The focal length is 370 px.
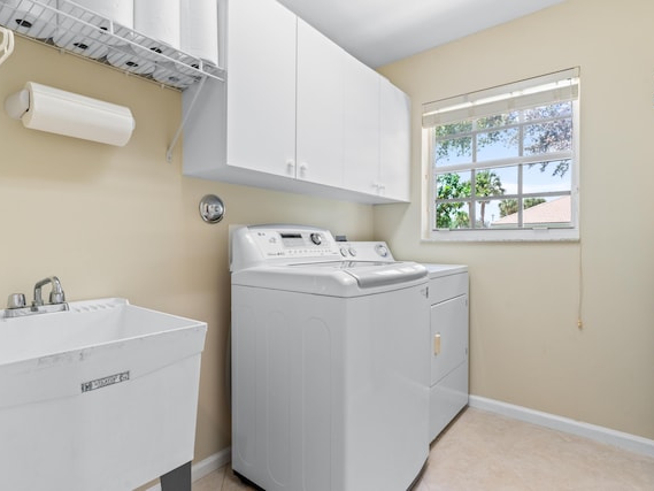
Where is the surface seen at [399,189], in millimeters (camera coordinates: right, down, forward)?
(510, -399, 2664)

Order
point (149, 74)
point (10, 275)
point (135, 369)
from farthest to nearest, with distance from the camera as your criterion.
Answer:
1. point (149, 74)
2. point (10, 275)
3. point (135, 369)

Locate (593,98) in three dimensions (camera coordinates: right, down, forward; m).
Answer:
(1.50, -0.83, 2.14)

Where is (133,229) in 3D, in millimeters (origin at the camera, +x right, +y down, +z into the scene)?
(-806, -67, 1548)

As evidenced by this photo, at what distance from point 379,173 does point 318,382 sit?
146 cm

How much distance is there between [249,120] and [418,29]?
1.52m

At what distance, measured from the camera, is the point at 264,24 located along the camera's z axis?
1.60 metres

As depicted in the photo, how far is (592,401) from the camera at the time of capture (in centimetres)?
215

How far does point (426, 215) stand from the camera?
282 cm

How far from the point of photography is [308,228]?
2166mm

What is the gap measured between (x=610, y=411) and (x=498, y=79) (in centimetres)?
207

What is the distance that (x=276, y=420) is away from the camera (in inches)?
61.1

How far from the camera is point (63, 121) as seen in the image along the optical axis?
1.22 meters

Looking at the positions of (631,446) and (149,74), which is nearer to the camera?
(149,74)

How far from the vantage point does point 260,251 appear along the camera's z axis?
176 cm

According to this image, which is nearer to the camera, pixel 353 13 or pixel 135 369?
pixel 135 369

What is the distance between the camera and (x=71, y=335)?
123cm

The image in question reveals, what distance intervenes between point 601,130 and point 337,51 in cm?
153

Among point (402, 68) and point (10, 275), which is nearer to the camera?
point (10, 275)

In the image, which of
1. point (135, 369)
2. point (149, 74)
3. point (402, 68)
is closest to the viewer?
point (135, 369)

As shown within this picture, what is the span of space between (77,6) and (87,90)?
43 cm

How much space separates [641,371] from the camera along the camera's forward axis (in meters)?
2.02

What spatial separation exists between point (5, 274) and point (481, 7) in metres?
2.66
